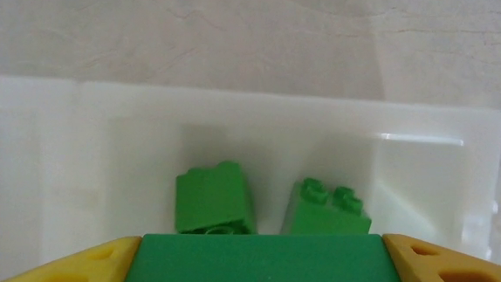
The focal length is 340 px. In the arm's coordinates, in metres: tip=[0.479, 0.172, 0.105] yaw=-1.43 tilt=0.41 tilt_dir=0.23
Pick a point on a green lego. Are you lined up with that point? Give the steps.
Green lego: pixel (261, 267)
Spot straight below the gripper: (262, 257)
Gap right in the picture ≈ 0.001 m
Gap up in the picture ≈ 0.006 m (as if seen from straight overhead; perspective puts the point's pixel below the landing spot)
Picture right, in the arm's axes = (cos(yaw), sin(yaw)) = (cos(-1.43), sin(-1.43)) = (0.140, -0.990)
Picture up, in the arm's axes = (-sin(yaw), cos(yaw)) = (0.990, 0.140)
Move = gap right × picture right + gap up × picture up = 0.001 × (0.140, -0.990) + 0.006 × (0.990, 0.140) = (0.006, 0.000) m
Goal = tip + move = (0.479, 0.172) + (0.006, 0.000) = (0.485, 0.172) m
Distance to move = √(0.006² + 0.000²) = 0.006 m
Lined up (within 0.02 m)? 0.006 < 0.02, so yes
